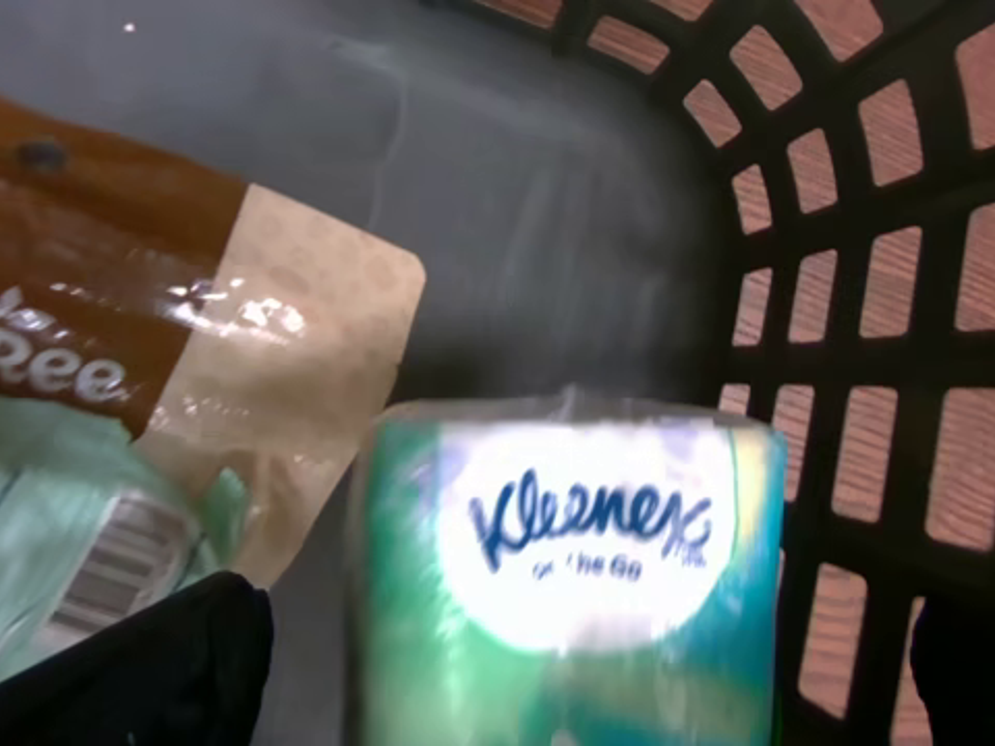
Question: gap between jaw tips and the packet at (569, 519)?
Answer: 3.2 centimeters.

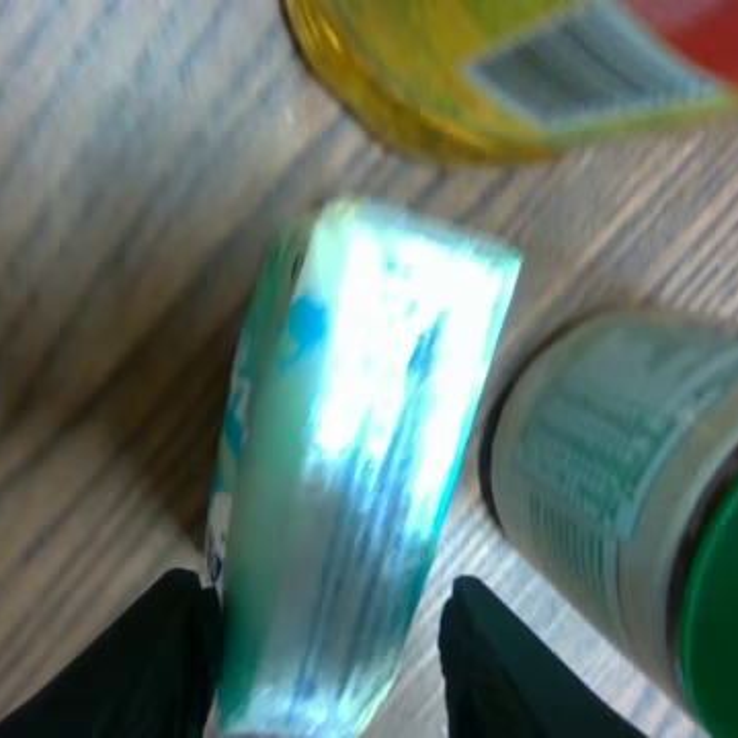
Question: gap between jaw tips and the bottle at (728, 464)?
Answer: 6.0 centimeters.

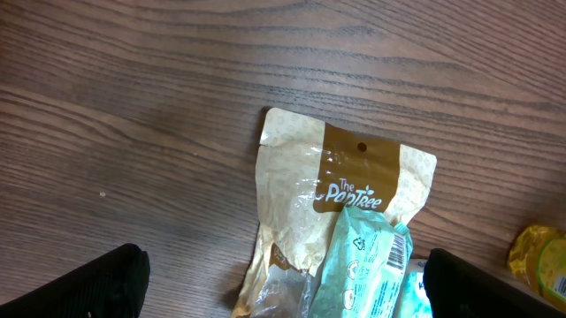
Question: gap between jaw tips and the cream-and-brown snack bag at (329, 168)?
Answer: 11.4 centimeters.

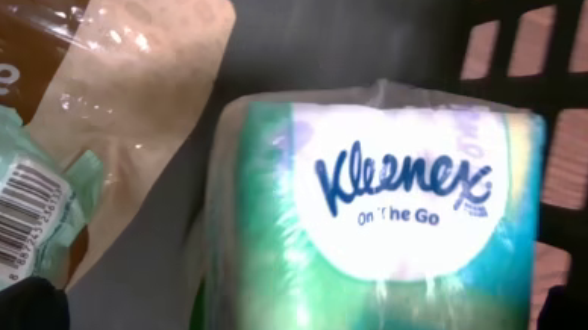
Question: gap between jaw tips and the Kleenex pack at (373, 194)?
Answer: 4.1 centimeters.

